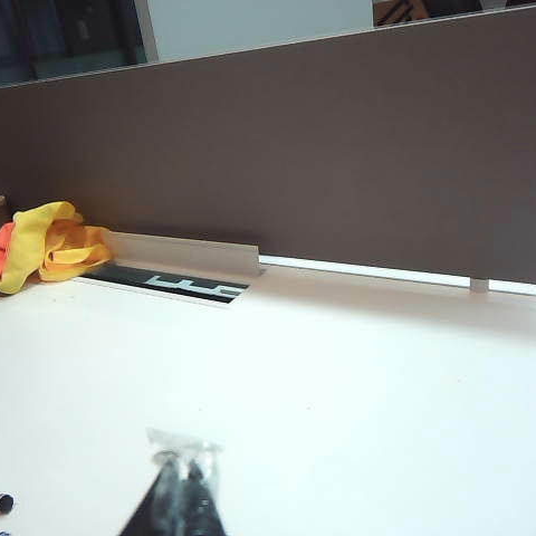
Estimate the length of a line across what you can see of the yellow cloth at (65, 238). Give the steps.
Actual span ≈ 18.9 cm
Endpoints: (7, 254), (103, 229)
Span in the image = sqrt((103 - 7)^2 + (254 - 229)^2) = 99 px
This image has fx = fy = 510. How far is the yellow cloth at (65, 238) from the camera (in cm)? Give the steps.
Depth = focal length * actual span / span in the image = 510 * 18.9 / 99 = 97.4 cm
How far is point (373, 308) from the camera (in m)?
0.691
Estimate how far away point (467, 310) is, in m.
0.649
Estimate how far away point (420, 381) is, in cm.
54.1
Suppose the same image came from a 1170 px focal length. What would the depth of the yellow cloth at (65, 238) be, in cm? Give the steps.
Depth = focal length * actual span / span in the image = 1170 * 18.9 / 99 = 223.4 cm
